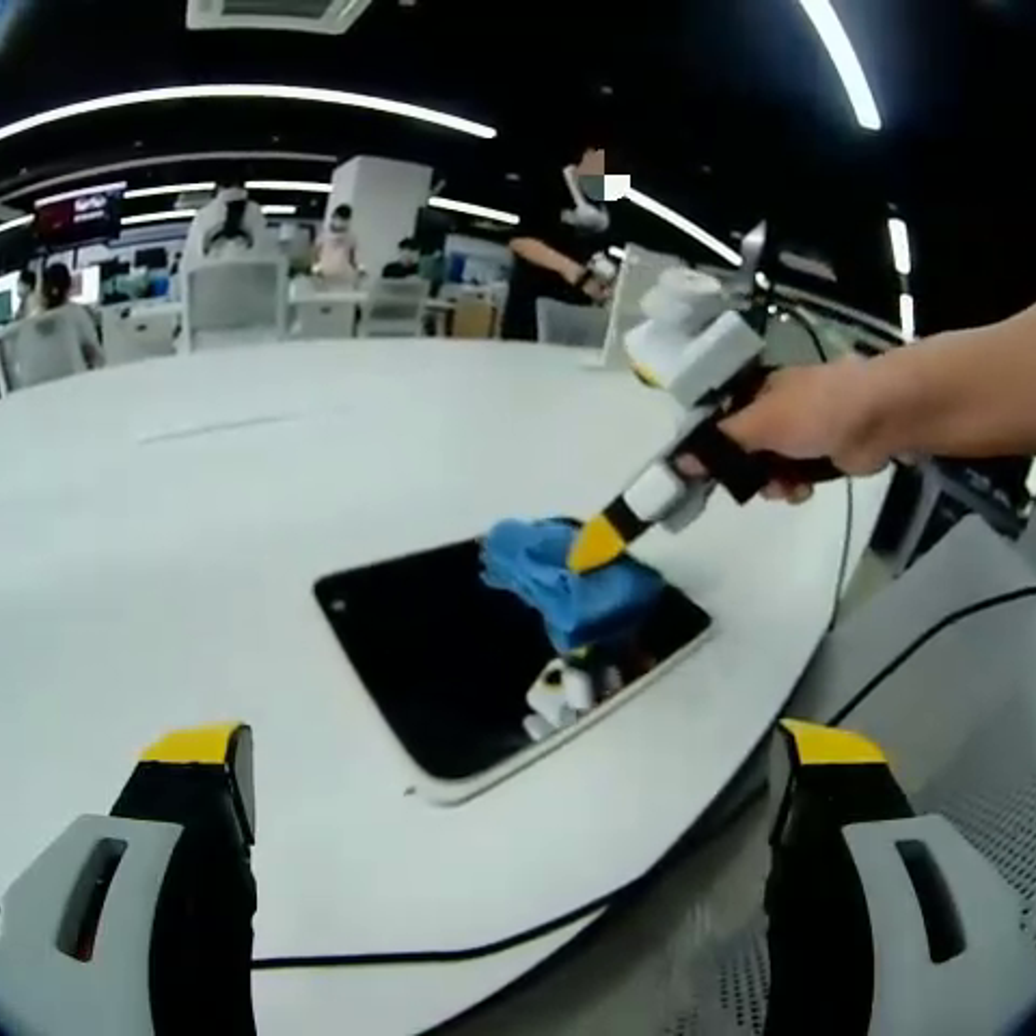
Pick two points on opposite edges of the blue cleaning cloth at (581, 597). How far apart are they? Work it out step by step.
True size ≈ 11.5 cm
Opposite edges: (484, 544), (634, 626)
Size in pixels = √((634 - 484)² + (626 - 544)²) = 171 px
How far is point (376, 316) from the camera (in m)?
2.892
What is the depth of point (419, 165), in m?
4.580
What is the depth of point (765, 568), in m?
0.386
